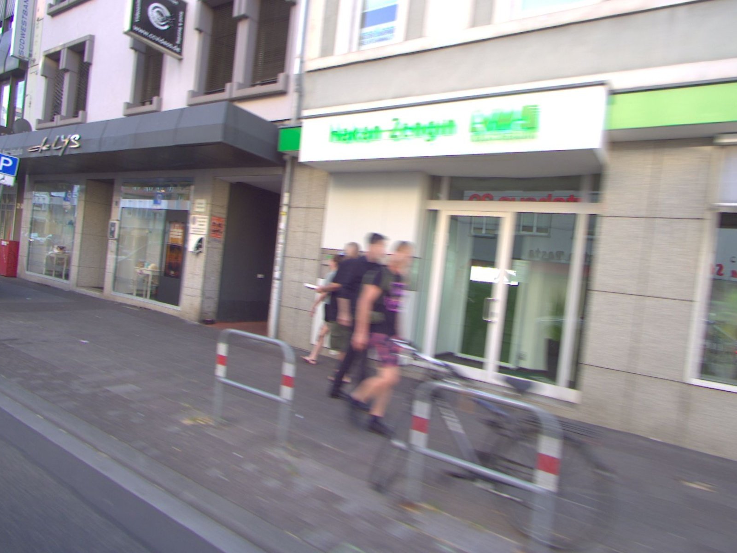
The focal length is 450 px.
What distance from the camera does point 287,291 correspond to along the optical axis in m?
8.31

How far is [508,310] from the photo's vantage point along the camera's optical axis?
777 centimetres

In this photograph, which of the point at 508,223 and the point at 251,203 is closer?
the point at 508,223

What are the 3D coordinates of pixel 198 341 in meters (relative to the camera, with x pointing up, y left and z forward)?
(-1.08, 2.93, 7.96)

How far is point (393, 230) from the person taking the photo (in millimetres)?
7056

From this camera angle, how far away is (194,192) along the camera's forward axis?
391 inches

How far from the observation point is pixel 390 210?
7.10 m

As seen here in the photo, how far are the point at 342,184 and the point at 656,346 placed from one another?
5.08 metres

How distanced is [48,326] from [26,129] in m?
8.65

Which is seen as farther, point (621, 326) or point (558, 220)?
point (558, 220)

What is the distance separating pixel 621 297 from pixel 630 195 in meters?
1.15

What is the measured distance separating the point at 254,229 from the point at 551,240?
650 centimetres

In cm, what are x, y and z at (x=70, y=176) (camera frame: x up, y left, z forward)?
(271, 836, 1326)

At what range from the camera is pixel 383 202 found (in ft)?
23.8

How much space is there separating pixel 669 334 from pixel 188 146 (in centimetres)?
755

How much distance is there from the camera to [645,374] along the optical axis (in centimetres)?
502

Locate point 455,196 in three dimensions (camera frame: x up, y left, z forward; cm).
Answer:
(137, -156, 807)

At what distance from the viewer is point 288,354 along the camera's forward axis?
7.60 m

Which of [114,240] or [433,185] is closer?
[433,185]

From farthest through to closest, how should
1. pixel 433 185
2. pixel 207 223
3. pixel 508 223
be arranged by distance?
pixel 207 223 → pixel 433 185 → pixel 508 223

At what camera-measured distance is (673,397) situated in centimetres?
485

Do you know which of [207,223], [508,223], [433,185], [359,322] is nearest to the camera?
[359,322]

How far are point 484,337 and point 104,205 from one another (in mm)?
11183
